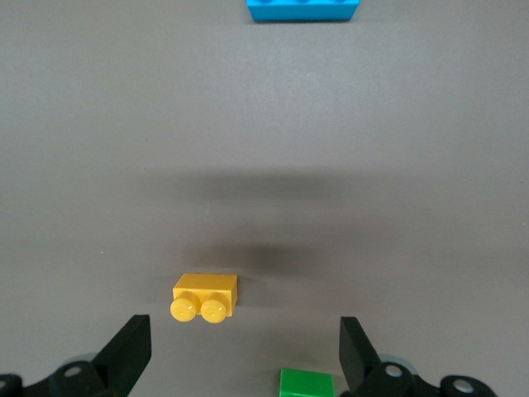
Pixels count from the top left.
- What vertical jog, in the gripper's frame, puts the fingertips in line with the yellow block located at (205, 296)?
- down 5.1 cm
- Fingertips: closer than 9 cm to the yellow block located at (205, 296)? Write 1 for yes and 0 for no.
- 0
